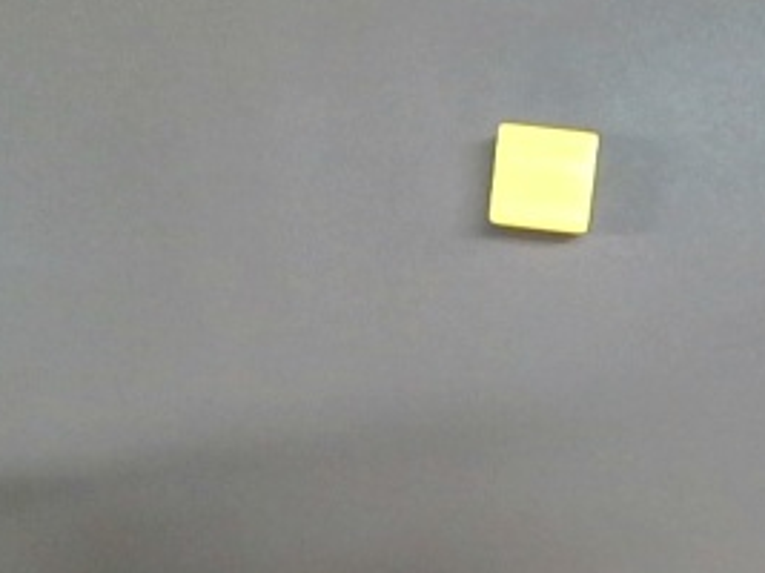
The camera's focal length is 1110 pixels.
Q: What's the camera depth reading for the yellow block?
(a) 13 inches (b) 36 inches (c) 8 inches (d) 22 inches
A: d
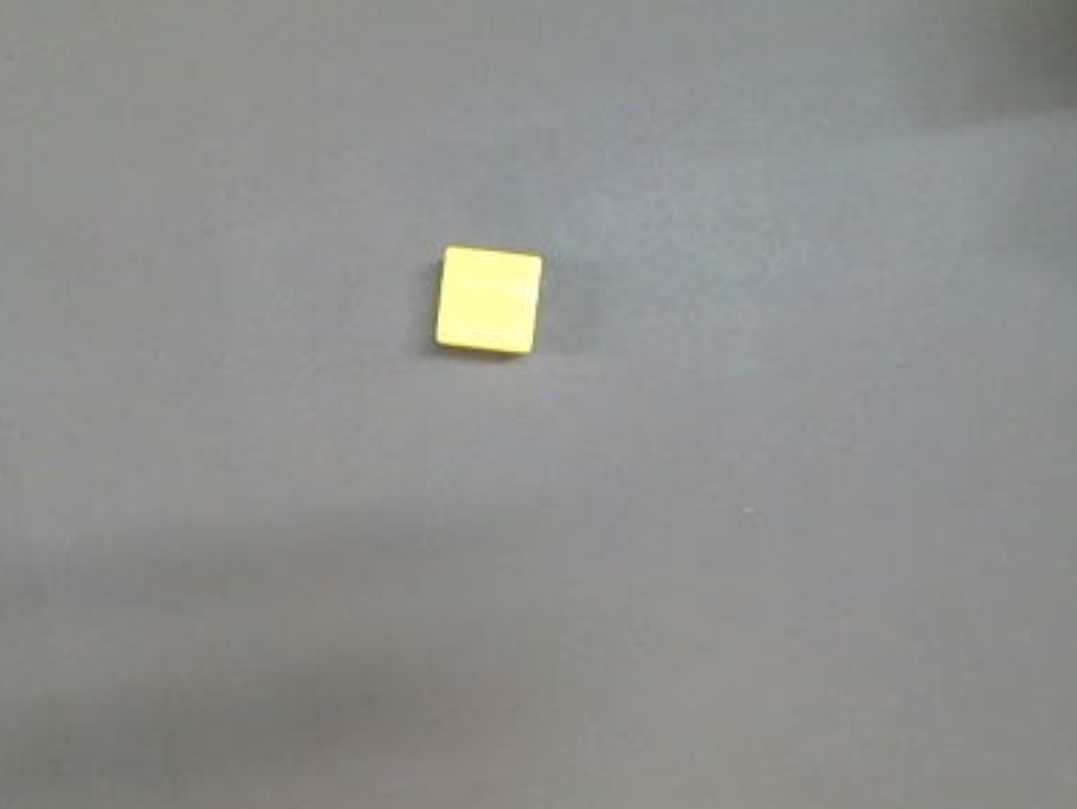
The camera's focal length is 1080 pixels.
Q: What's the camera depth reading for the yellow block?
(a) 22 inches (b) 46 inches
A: a
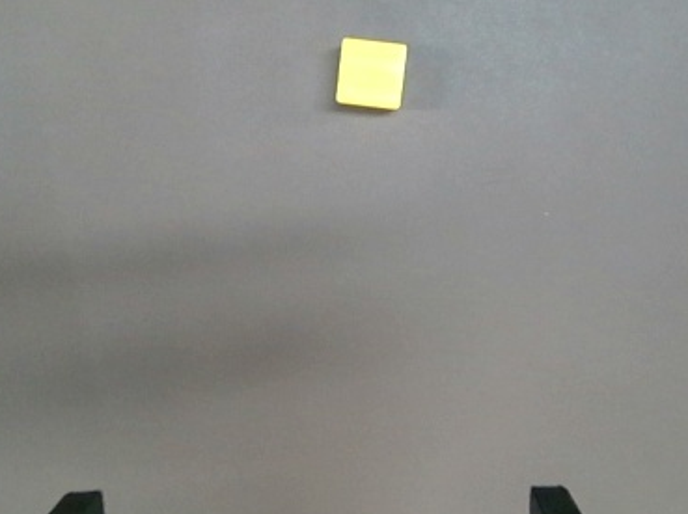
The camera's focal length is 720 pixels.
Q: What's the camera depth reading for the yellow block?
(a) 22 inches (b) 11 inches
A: a
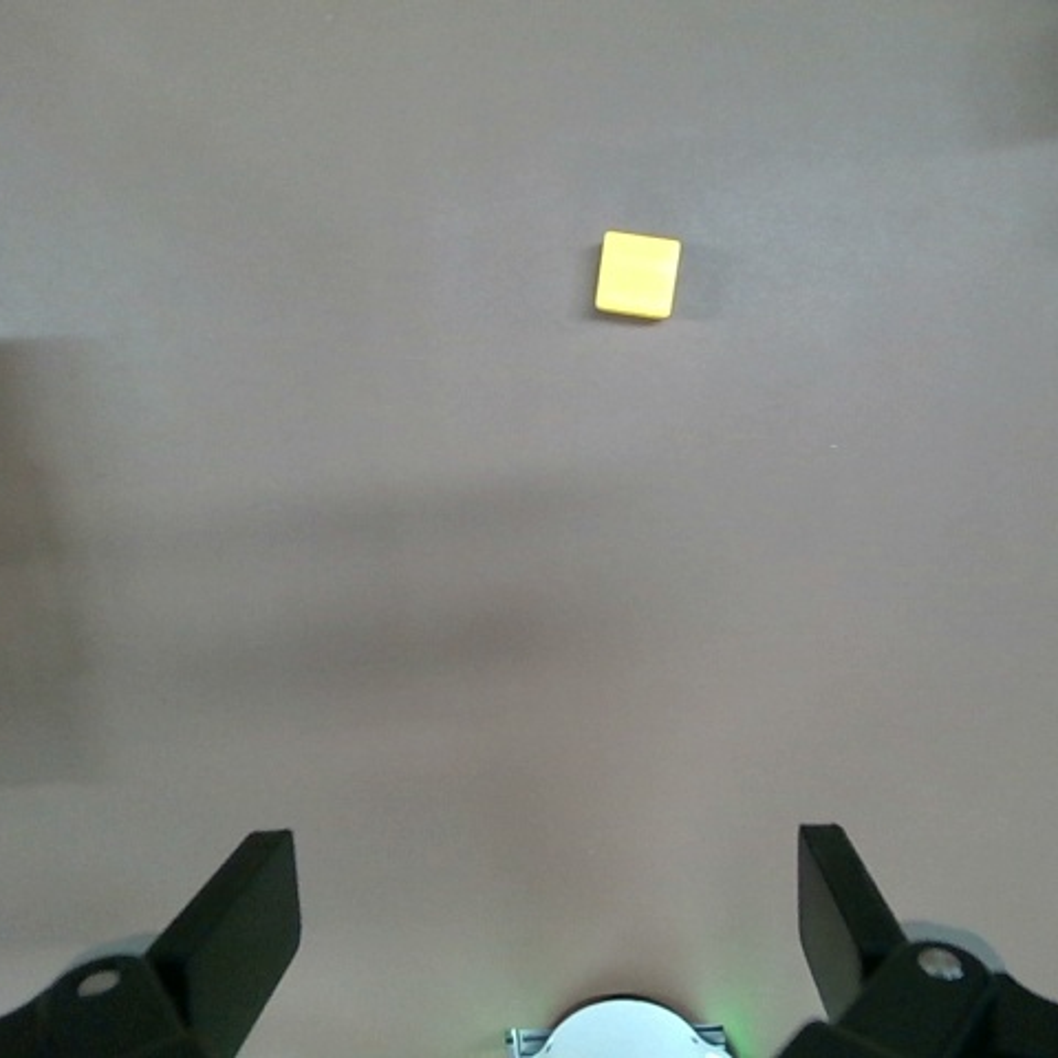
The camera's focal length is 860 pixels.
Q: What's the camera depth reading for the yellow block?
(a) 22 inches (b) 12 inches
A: a
